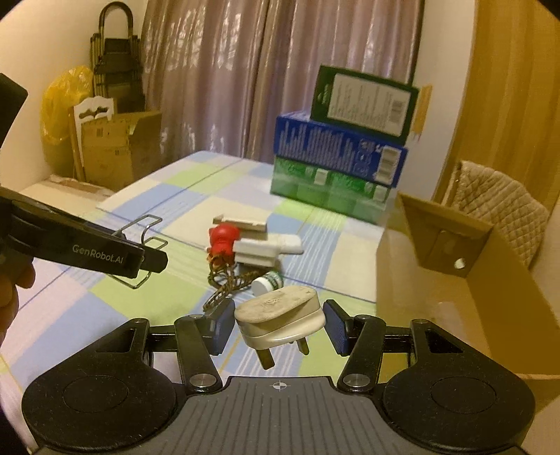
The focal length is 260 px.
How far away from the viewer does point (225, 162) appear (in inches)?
29.47

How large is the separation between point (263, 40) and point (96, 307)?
5.099 feet

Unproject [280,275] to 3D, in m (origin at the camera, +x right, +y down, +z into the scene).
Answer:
(0.001, 0.046, 0.350)

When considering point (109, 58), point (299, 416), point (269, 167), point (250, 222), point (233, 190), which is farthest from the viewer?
point (109, 58)

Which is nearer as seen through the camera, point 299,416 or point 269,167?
point 299,416

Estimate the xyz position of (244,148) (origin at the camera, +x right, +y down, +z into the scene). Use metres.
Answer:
(-0.224, -0.586, 1.581)

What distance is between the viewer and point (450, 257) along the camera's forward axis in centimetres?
41.7

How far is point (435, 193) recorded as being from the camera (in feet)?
2.206

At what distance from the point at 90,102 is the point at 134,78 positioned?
603mm

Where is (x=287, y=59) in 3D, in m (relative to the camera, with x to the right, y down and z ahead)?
(0.045, -1.033, 1.229)

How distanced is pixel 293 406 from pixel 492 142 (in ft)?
2.751

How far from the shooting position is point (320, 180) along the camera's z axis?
550 millimetres

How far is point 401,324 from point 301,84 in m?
1.472

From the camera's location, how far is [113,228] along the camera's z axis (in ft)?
1.367

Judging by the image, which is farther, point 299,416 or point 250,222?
point 250,222

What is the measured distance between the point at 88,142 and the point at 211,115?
81.9cm

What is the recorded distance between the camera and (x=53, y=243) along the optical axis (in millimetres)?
86

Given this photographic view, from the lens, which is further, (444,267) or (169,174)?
(169,174)

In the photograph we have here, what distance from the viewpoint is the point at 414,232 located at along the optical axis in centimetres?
41.9

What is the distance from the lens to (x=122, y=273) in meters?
0.124

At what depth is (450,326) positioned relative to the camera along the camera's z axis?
0.970ft

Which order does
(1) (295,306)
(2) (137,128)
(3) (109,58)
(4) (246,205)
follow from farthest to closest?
(3) (109,58), (2) (137,128), (4) (246,205), (1) (295,306)

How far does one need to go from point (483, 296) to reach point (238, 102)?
1.596m
